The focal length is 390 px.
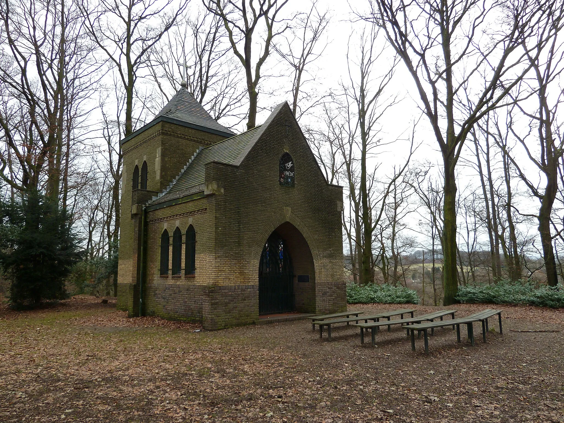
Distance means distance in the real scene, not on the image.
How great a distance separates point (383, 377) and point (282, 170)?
30.1 feet

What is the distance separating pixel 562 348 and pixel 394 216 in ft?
66.9

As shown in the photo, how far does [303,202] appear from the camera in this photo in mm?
14961

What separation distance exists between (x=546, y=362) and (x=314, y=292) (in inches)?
327

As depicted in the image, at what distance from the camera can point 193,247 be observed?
13.3 m

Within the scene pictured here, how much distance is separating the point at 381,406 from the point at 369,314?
409 inches

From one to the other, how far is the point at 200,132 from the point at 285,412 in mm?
14549

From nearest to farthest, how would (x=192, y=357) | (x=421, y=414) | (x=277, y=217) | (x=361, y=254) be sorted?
1. (x=421, y=414)
2. (x=192, y=357)
3. (x=277, y=217)
4. (x=361, y=254)

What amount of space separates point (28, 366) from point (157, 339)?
3315 mm

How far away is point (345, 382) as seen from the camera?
633cm

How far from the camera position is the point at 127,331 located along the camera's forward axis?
1195cm

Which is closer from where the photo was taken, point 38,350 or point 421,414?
point 421,414

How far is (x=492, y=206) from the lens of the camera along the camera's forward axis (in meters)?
26.4

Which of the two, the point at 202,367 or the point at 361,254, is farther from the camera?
the point at 361,254

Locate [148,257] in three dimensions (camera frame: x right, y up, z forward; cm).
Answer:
(-530, -180, 1543)

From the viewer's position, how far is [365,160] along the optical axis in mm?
24047

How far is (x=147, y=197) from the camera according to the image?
16.0 meters

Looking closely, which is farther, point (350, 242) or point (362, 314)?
point (350, 242)

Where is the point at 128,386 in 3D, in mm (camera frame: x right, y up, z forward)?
(-2450, -2788, 6215)

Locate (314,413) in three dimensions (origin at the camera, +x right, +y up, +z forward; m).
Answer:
(0.42, -2.62, 5.05)

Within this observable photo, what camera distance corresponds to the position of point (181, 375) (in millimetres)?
6809

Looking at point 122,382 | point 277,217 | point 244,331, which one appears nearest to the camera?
point 122,382

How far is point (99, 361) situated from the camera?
313 inches
